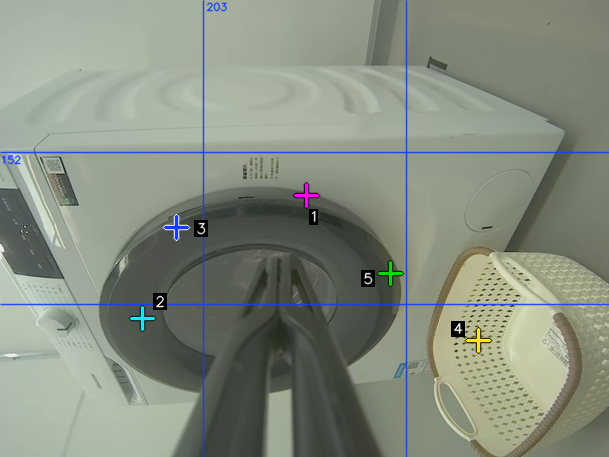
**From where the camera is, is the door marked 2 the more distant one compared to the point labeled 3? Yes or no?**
yes

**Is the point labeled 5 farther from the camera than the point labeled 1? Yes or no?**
yes

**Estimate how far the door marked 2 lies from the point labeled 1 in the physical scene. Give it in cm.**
It's about 28.9 cm.

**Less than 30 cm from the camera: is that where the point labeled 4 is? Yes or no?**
no

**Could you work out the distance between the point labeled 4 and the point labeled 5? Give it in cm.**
Close to 26.4 cm.

